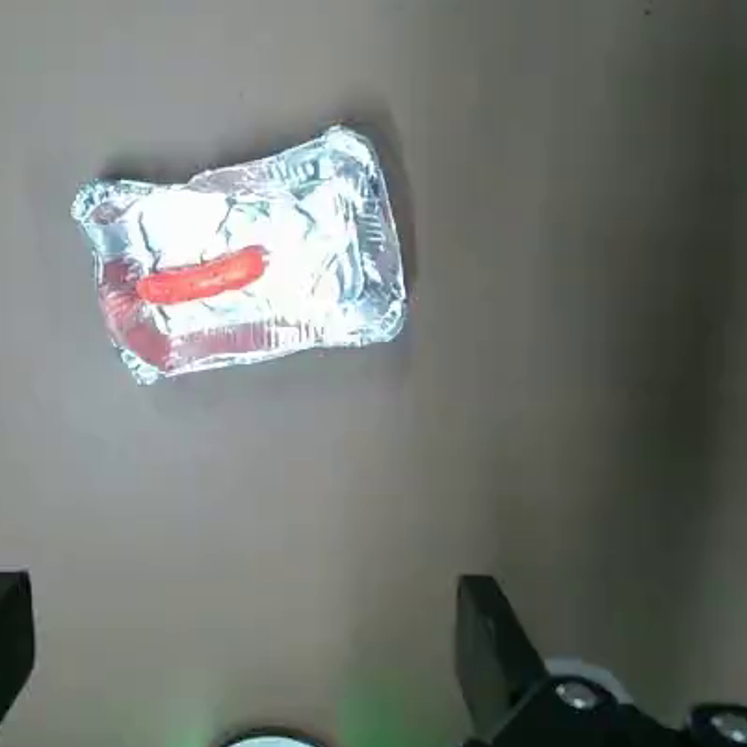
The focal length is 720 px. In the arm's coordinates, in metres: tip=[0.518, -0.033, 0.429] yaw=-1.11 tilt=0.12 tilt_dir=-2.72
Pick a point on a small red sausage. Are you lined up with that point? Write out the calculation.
Small red sausage: pixel (201, 281)
Spot straight below the gripper: (288, 286)
Offset right in the picture ~ -0.068 m
Offset up in the picture ~ 0.005 m
Picture right, in the arm's axes = (cos(yaw), sin(yaw)) = (cos(-1.11), sin(-1.11)) = (0.445, -0.896)
Picture up, in the arm's axes = (-sin(yaw), cos(yaw)) = (0.896, 0.445)
Move = offset right * picture right + offset up * picture up = -0.068 * (0.445, -0.896) + 0.005 * (0.896, 0.445) = (-0.026, 0.063) m
Goal = tip + move = (0.518, -0.033) + (-0.026, 0.063) = (0.492, 0.030) m
Length of the move = sqrt((-0.026)**2 + 0.063**2) = 0.068 m
Lined up (within 0.02 m)? 0.068 >= 0.02, so no
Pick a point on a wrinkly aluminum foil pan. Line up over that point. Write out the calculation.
Wrinkly aluminum foil pan: pixel (363, 255)
Spot straight below the gripper: (288, 286)
Offset right in the picture ~ 0.058 m
Offset up in the picture ~ 0.024 m
Picture right, in the arm's axes = (cos(yaw), sin(yaw)) = (cos(-1.11), sin(-1.11)) = (0.445, -0.896)
Picture up, in the arm's axes = (-sin(yaw), cos(yaw)) = (0.896, 0.445)
Move = offset right * picture right + offset up * picture up = 0.058 * (0.445, -0.896) + 0.024 * (0.896, 0.445) = (0.047, -0.041) m
Goal = tip + move = (0.518, -0.033) + (0.047, -0.041) = (0.565, -0.074) m
Length of the move = sqrt(0.047**2 + (-0.041)**2) = 0.062 m
Lined up already (within 0.02 m)? 0.062 >= 0.02, so no
